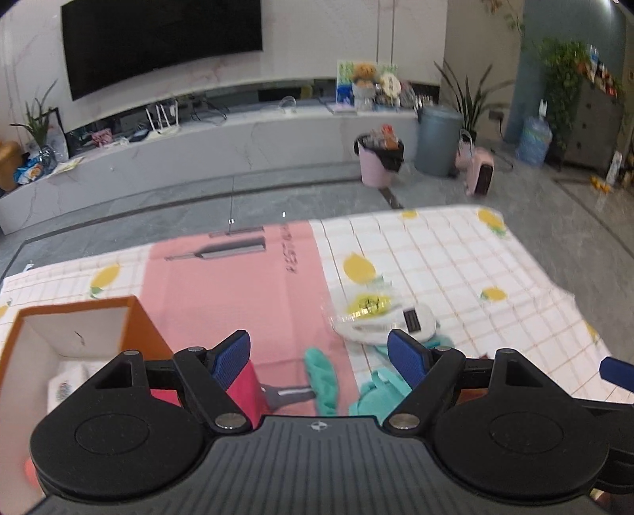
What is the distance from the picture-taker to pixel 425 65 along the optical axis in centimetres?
148.1

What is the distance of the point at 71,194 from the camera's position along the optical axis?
51.21 inches

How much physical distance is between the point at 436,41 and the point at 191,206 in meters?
1.761

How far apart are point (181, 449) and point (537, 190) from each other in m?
2.134

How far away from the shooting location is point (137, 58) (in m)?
1.064

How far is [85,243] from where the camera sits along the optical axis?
3.750 ft

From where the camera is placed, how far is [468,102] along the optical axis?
1.511 metres

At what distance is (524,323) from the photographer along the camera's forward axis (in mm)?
341

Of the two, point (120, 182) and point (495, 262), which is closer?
point (495, 262)

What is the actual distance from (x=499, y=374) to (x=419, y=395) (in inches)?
1.03

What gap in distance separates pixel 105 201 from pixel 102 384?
73.14 inches

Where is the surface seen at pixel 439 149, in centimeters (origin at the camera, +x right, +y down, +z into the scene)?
(65.9, -61.8, 143.9)

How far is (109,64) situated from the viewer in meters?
1.024

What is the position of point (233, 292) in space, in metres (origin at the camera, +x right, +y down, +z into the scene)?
(-0.115, 0.040, 0.393)

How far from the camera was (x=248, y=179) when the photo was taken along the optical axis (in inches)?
58.74

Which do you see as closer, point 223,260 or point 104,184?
point 223,260

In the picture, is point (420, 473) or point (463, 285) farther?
point (463, 285)

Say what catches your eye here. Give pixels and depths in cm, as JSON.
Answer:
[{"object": "orange box", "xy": [79, 317], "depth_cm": 24.8}, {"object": "lemon-print cloth", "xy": [456, 258], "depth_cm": 44.5}, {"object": "teal soft toy", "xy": [379, 390], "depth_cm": 26.9}, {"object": "white packet", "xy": [380, 317], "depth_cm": 33.3}]
